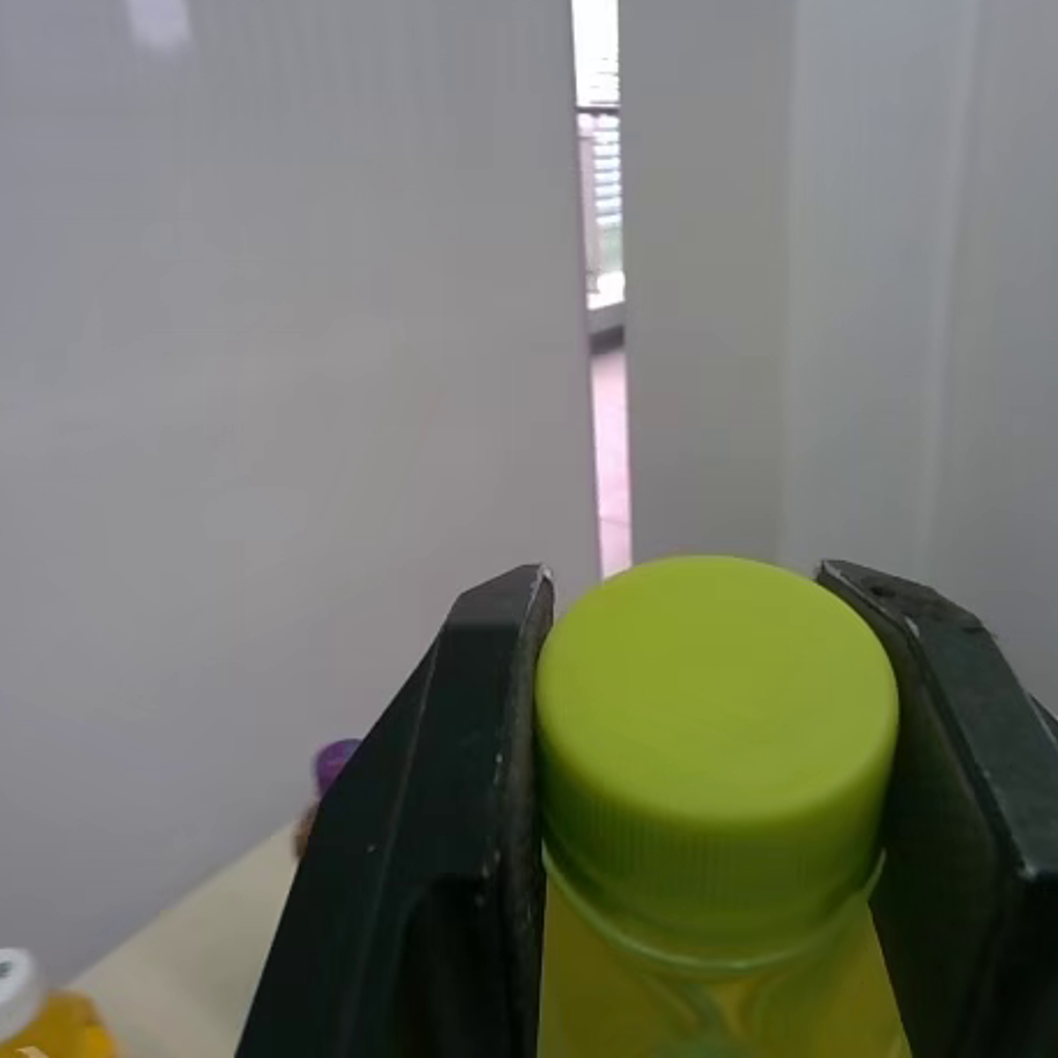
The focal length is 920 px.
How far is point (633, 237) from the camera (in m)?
0.946
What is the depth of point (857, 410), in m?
0.910
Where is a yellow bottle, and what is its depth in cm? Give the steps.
Pixel: (721, 698)
Opposite edges: (543, 809), (881, 807)
Span in pixels = sqrt((881 - 543)^2 + (809 - 807)^2) = 338 px
Actual span ≈ 2.7 cm
Distance = focal length * actual span / span in pixels = 920 * 2.7 / 338 = 7.3 cm
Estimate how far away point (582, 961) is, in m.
0.080
